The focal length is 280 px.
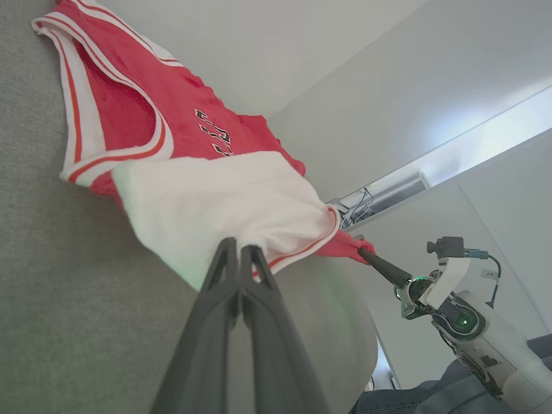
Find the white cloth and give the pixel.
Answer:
(221,202)

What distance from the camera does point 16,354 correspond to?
0.335 feet

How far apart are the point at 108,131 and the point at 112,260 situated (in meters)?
0.102

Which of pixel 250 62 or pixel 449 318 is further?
pixel 250 62

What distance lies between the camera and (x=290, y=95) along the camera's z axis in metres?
0.704

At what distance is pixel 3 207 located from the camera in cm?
12.1

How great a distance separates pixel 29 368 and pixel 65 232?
0.069 meters

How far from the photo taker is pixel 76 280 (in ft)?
0.449

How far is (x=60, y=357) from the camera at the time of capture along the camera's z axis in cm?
11.6

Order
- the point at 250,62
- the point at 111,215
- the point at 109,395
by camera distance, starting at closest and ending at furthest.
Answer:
1. the point at 109,395
2. the point at 111,215
3. the point at 250,62

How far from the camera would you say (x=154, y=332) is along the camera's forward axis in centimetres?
16.3

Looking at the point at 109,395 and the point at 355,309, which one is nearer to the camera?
the point at 109,395

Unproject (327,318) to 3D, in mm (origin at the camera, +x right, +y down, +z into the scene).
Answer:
(73, 160, 403)

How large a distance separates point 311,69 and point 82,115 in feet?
1.894

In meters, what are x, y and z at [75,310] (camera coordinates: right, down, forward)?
(-0.102, 0.053, 0.130)

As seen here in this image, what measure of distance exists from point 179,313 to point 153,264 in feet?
0.125

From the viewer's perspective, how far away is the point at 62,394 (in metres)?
0.111

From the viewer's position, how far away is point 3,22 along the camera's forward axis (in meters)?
0.172
